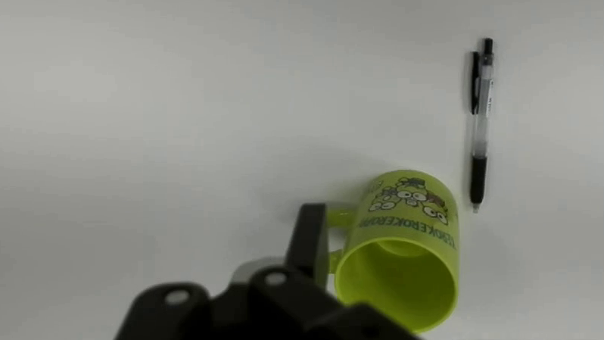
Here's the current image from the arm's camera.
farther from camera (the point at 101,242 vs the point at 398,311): point at 101,242
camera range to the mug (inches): 15.2
